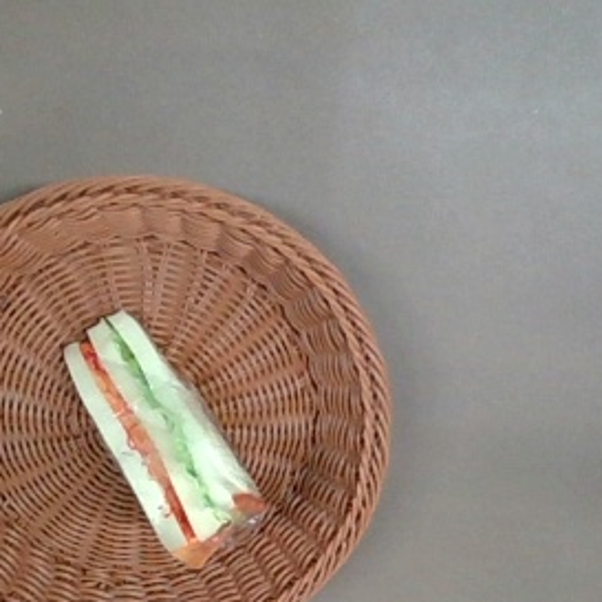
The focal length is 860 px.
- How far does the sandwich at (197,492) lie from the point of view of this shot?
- 44.0 centimetres.
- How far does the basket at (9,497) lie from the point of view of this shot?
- 53.8 centimetres.
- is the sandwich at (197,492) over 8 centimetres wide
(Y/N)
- N.
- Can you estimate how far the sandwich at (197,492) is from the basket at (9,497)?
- 15.8 centimetres.
